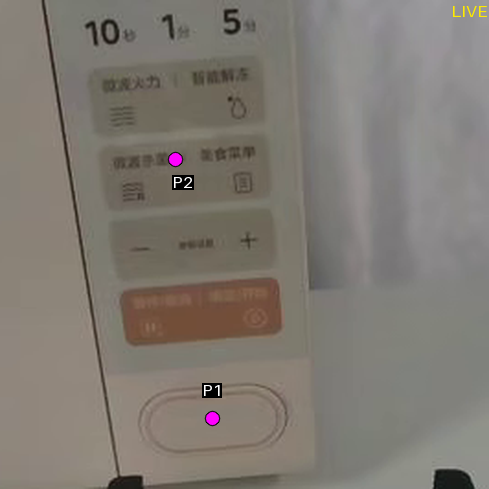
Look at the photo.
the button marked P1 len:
5.7 centimeters
